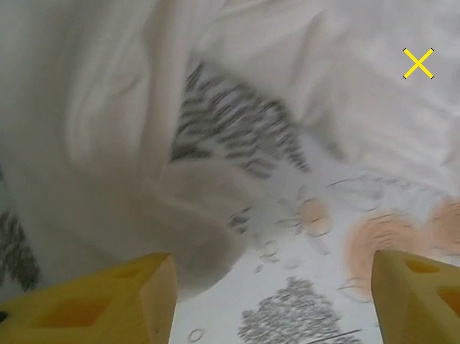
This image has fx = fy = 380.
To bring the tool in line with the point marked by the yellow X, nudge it right.
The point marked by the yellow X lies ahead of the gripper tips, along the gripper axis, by 11 cm.
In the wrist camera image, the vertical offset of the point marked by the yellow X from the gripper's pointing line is 2 cm up.
